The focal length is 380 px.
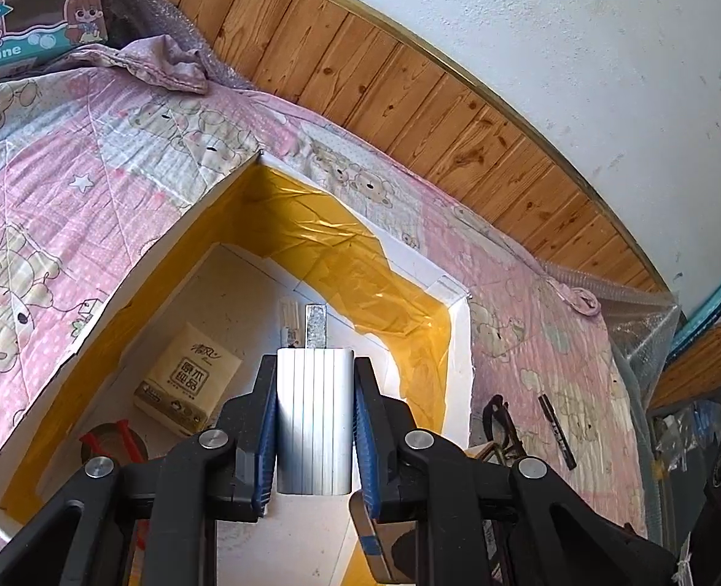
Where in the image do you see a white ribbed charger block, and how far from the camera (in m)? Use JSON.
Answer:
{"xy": [315, 419], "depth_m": 0.098}

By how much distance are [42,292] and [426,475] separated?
0.308m

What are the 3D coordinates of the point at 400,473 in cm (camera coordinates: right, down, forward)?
(1.0, 4.0, 7.7)

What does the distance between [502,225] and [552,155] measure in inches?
7.45

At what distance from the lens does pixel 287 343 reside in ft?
1.081

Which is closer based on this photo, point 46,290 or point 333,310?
point 46,290

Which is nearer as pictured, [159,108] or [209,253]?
[209,253]

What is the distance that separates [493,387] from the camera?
0.481 meters

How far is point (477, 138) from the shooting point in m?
0.622

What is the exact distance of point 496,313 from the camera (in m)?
0.594

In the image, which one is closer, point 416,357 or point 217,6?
point 416,357

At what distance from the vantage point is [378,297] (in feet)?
1.185

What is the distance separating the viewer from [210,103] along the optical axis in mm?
489

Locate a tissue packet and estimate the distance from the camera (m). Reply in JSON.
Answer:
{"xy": [190, 382], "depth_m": 0.242}

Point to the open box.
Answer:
(144, 277)

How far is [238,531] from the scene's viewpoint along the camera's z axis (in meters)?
0.222

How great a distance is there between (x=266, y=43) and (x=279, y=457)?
632 millimetres

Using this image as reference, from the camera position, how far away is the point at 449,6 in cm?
45.7

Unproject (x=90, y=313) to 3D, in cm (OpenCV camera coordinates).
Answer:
(-21.2, 2.0, 24.4)

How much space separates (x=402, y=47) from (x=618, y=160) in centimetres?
49.8
